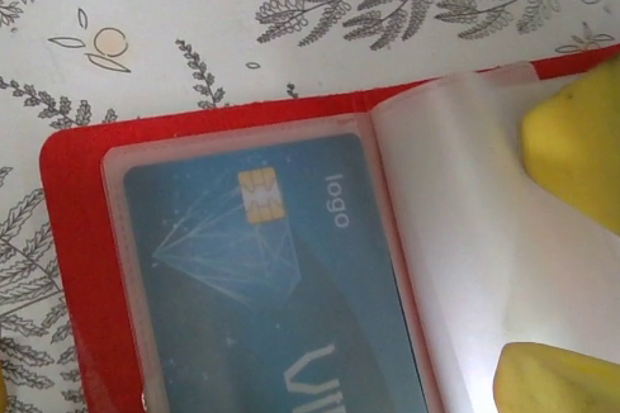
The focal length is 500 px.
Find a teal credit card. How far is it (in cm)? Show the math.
Location: (294, 393)
Edges: (159, 358), (401, 307)
Apparent size = sqrt((401 - 159)^2 + (358 - 307)^2) = 247 px
Actual size: about 5.2 cm
Distance = focal length * actual size / apparent size = 500 * 5.2 / 247 = 10.5 cm
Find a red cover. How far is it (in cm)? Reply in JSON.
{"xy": [72, 156], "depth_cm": 10.0}
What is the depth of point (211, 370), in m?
0.095
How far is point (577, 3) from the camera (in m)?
0.138
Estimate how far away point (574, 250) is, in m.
0.111
